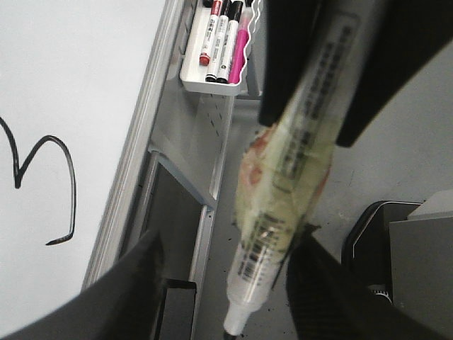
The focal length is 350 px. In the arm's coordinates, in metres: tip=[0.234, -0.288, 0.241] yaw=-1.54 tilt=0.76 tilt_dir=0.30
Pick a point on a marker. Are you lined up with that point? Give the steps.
Marker: pixel (284, 178)
Where the gripper would land, going straight down: (225, 255)
Offset right in the picture: about 0.022 m
Offset up in the picture: about 0.015 m
Picture right, in the arm's axes = (cos(yaw), sin(yaw)) = (cos(-1.54), sin(-1.54)) = (0.031, -1.000)
Picture up, in the arm's axes = (-sin(yaw), cos(yaw)) = (1.000, 0.031)
Move = offset right * picture right + offset up * picture up = 0.022 * (0.031, -1.000) + 0.015 * (1.000, 0.031) = (0.016, -0.022) m
Target = tip + move = (0.234, -0.288) + (0.016, -0.022) = (0.250, -0.310) m
Length of the move = sqrt(0.016^2 + (-0.022)^2) = 0.027 m
Lined up (within 0.02 m)? 0.027 >= 0.02, so no
